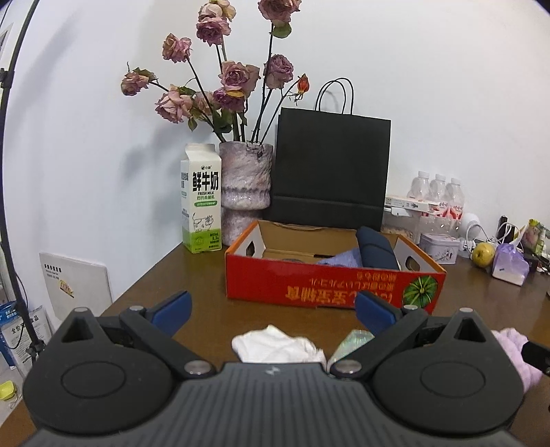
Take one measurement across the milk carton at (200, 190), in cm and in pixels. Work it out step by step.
Real size: about 23.5 cm
Edges: (200, 143), (201, 251)
Apparent size = sqrt((201 - 200)^2 + (251 - 143)^2) = 108 px
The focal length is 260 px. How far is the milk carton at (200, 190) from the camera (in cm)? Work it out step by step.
Distance from the camera = focal length * real size / apparent size = 260 * 23.5 / 108 = 56.6 cm
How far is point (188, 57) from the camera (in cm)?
43.9
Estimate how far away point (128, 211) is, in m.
0.700
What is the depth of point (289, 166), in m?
0.548
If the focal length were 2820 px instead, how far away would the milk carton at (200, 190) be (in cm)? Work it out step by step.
Distance from the camera = focal length * real size / apparent size = 2820 * 23.5 / 108 = 613.6 cm
